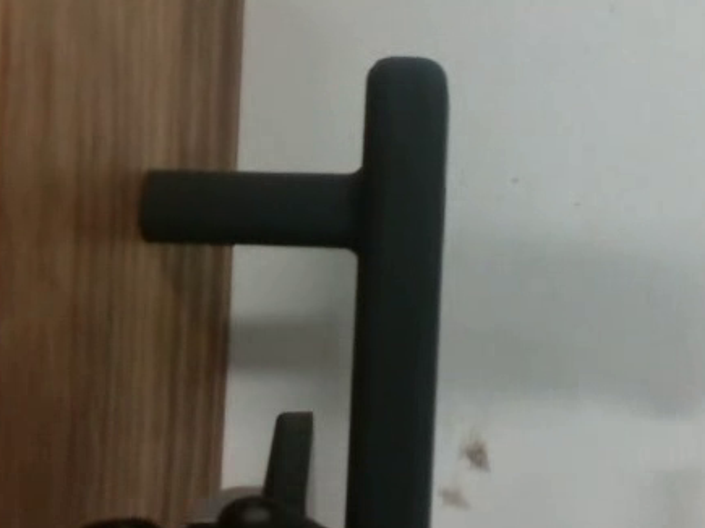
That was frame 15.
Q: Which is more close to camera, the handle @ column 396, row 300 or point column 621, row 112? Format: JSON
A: {"answer": "handle @ column 396, row 300"}
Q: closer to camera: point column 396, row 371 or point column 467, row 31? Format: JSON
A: {"answer": "point column 396, row 371"}
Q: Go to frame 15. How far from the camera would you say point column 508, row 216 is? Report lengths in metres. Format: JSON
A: {"answer_m": 0.241}
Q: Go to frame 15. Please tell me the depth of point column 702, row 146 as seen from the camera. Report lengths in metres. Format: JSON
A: {"answer_m": 0.234}
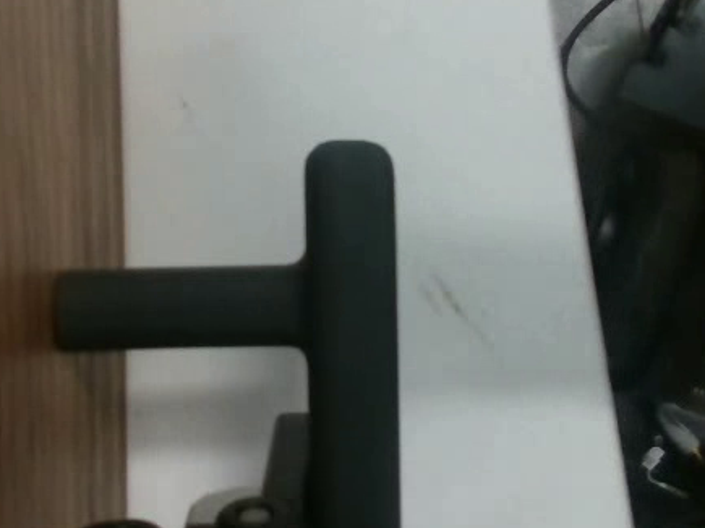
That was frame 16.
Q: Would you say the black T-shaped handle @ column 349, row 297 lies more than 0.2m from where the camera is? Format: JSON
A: {"answer": false}
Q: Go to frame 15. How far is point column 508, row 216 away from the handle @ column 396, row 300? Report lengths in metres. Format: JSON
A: {"answer_m": 0.080}
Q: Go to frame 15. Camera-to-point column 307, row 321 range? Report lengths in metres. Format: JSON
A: {"answer_m": 0.248}
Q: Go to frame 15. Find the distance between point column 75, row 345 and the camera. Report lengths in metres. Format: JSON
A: {"answer_m": 0.156}
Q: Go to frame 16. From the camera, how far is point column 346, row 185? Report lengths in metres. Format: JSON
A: {"answer_m": 0.135}
